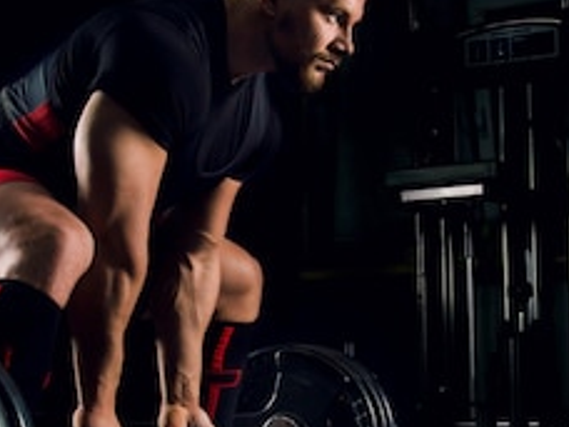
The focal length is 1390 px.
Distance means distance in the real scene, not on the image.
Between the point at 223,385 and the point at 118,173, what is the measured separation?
30.3 inches

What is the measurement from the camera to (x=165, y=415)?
84.4 inches

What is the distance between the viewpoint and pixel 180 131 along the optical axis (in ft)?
6.38

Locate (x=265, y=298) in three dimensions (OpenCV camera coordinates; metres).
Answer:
(-0.08, 0.34, 5.59)

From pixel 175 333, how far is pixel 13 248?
1.69 feet

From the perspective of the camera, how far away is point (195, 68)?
1.97 m

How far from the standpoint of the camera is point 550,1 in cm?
536

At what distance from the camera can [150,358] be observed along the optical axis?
228 inches

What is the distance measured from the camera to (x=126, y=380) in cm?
578

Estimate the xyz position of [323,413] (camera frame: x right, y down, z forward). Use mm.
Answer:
(75, 387, 2674)

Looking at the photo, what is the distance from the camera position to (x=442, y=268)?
4.84 m

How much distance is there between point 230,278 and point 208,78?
1.78 feet

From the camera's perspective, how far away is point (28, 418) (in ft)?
4.87

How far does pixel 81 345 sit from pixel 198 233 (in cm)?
45

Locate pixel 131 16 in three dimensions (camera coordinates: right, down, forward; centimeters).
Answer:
(-22, -28, 196)

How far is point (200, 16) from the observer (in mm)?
2100
